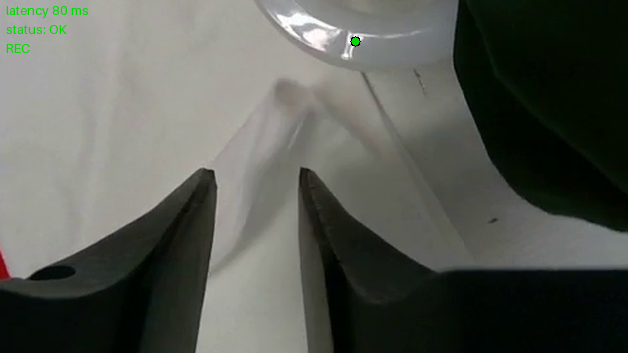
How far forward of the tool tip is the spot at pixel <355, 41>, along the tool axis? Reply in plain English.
Roughly 0.6 inches ahead of the tips.
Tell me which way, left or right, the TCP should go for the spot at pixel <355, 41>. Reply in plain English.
That's right.
